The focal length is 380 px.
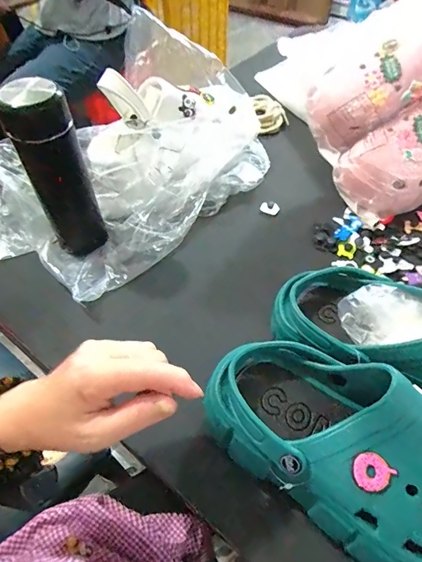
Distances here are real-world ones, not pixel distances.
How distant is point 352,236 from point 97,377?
40.3 centimetres

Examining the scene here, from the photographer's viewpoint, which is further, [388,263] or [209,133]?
[209,133]

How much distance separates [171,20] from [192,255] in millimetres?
2129

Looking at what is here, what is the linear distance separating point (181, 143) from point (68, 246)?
20.9 centimetres

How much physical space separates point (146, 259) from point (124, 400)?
0.277m

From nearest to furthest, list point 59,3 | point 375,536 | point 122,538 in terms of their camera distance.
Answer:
point 375,536
point 122,538
point 59,3

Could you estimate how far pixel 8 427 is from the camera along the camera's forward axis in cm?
26.2

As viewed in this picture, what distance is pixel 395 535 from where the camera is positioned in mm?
260

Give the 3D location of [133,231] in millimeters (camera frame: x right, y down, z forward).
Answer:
(-104, -66, 518)

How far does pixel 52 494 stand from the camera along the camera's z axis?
625 mm

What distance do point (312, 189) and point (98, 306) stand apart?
36.9 centimetres

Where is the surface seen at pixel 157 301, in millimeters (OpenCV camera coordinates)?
(-69, 26, 492)

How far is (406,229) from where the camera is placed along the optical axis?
1.764 ft

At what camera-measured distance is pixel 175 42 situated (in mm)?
598

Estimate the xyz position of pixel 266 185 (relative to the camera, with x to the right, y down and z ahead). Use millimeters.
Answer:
(84, -145, 588)

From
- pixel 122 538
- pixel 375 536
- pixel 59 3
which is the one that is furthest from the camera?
pixel 59 3

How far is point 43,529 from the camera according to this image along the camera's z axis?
480mm

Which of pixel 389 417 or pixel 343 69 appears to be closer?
pixel 389 417

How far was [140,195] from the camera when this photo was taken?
524 mm

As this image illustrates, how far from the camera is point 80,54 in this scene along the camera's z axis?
1385mm

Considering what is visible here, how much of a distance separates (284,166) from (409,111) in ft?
0.612

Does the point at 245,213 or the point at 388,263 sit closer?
the point at 388,263

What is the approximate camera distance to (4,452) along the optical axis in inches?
10.50
